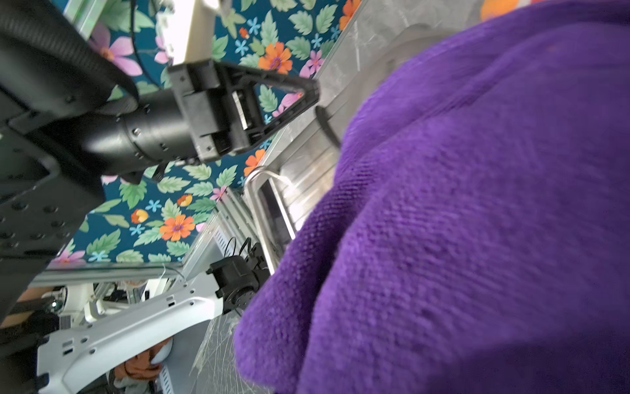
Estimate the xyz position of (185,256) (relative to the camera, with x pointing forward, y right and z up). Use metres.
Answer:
(0.718, -0.454, -0.197)

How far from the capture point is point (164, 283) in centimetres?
72.0

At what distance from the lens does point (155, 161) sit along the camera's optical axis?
0.191m

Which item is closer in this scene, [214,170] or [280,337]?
[280,337]

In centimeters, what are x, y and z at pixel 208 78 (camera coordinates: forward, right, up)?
(15.8, -8.4, 7.6)

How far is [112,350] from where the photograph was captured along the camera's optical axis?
283 mm

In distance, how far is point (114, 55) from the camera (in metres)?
0.390

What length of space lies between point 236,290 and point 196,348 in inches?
14.10

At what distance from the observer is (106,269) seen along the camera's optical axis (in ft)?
1.890

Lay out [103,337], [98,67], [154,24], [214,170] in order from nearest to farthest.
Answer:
1. [98,67]
2. [103,337]
3. [154,24]
4. [214,170]

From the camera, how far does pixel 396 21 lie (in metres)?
0.508

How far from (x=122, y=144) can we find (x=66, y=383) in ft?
0.918

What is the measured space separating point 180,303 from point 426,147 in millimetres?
417

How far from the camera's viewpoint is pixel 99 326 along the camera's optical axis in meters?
0.291

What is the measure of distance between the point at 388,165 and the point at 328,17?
27.52 inches

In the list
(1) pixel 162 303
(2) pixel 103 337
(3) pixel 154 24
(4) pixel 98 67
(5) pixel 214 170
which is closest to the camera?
(4) pixel 98 67

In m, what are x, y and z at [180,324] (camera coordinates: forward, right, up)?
(0.341, -0.223, -0.192)

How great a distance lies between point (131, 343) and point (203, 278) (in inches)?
4.40

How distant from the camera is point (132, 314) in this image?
12.27 inches

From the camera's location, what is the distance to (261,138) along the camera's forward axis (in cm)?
19.6

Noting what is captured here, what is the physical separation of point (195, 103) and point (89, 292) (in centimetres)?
134.0

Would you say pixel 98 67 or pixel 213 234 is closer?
pixel 98 67
